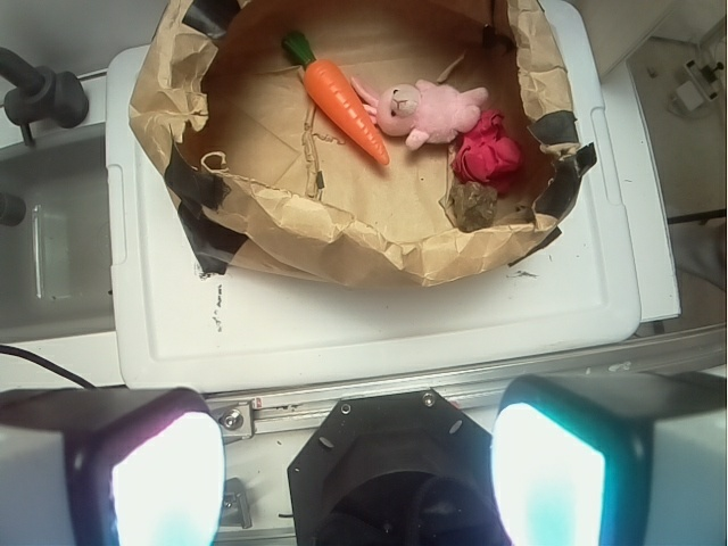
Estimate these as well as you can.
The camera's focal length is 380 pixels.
> Straight-line distance, the surface at (274,408) to the surface at (436,306)?
A: 0.140 metres
B: 0.071 metres
C: 0.276 metres
D: 0.036 metres
A
> need distance the surface at (157,198) to the surface at (183,151)
A: 0.144 metres
B: 0.055 metres
C: 0.089 metres
D: 0.034 metres
A
> Compute the depth of the surface at (274,408) in camera coordinates.
A: 0.057 metres
B: 0.273 metres
C: 0.125 metres
B
> From where this photo was taken, how far away is the surface at (183,151)?
A: 0.094 metres
B: 0.054 metres
C: 0.164 metres
D: 0.286 metres
C
> Along the viewing direction, how far away is the surface at (157,198)?
A: 0.183 metres
B: 0.117 metres
C: 0.074 metres
D: 0.287 metres
D
> Report the depth value at the surface at (314,158).
A: 0.190 metres
B: 0.282 metres
B
